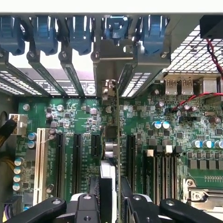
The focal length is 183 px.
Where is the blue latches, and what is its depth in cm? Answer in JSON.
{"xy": [80, 32], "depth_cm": 9.9}
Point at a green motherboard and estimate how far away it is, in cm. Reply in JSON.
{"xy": [85, 116], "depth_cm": 21.9}
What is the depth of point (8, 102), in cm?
21.3
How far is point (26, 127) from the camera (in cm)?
21.5
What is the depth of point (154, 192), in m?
0.203
